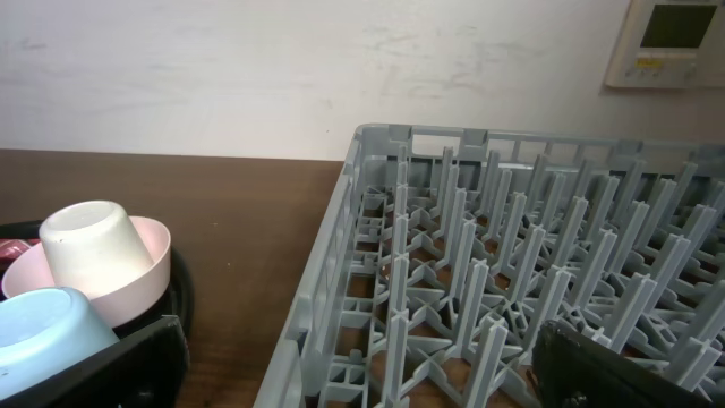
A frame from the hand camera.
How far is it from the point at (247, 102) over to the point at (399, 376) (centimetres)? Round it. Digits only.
49

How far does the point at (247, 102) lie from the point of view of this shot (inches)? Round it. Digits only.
23

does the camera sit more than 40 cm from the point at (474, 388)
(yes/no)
no

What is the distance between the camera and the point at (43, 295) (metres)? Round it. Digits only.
0.22

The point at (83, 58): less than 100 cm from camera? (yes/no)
yes

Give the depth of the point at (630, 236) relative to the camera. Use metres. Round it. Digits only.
0.35

